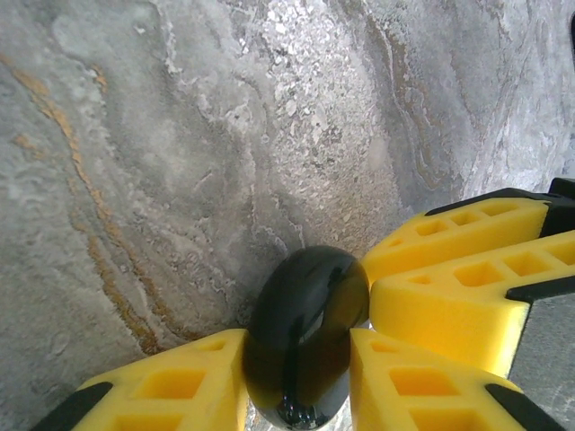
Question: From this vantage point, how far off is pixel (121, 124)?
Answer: 64 mm

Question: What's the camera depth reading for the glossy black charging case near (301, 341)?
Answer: 81 mm

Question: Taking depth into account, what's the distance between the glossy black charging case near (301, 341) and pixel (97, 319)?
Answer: 43 mm

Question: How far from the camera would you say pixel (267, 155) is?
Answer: 91 mm

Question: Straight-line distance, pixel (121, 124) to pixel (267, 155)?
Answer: 37 mm

